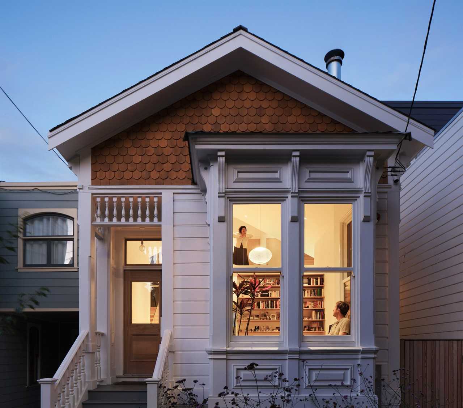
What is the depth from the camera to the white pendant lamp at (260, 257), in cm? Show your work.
Opposite edges: (248, 255), (272, 255)
Actual span across the line of sight ≈ 28.4 cm
Span in the image = 272 - 248 = 24 px
Focal length ≈ 530 px
Depth = focal length × actual span / span in the image = 530 × 28.4 / 24 = 627.2 cm
